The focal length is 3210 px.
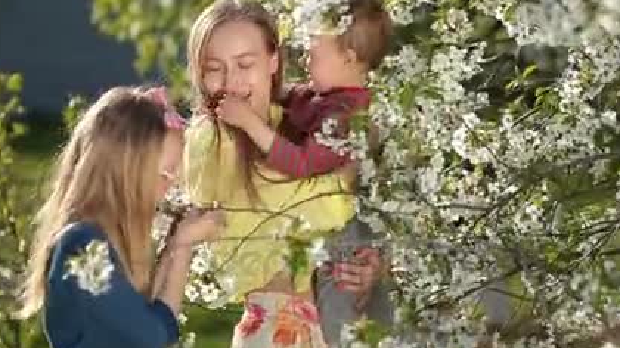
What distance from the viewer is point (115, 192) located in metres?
5.68

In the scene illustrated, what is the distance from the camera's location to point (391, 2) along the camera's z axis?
6.03 m

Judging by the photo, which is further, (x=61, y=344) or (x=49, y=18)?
(x=49, y=18)

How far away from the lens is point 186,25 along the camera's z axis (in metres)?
23.6

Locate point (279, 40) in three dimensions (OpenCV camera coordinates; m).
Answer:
(-0.06, -0.27, 6.37)

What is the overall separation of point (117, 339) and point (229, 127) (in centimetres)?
79

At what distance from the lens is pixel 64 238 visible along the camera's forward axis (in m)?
5.59

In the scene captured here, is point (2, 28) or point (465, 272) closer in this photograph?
point (465, 272)

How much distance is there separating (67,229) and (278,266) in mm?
705

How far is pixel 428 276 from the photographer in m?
5.41

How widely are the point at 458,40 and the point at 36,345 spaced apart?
234 inches

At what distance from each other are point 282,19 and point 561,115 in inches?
28.2

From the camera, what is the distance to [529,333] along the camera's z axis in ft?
19.2

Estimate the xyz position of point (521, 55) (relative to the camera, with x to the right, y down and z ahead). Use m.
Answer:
(0.61, -0.34, 9.19)

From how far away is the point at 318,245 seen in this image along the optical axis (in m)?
4.91

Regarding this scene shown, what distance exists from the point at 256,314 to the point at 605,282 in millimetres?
1396

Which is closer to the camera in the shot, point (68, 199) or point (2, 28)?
point (68, 199)

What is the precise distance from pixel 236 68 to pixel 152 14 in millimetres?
18895

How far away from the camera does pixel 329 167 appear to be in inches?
240

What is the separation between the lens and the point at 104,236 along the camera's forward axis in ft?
18.5

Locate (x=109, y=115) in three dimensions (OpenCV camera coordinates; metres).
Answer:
(-0.36, -0.10, 5.77)
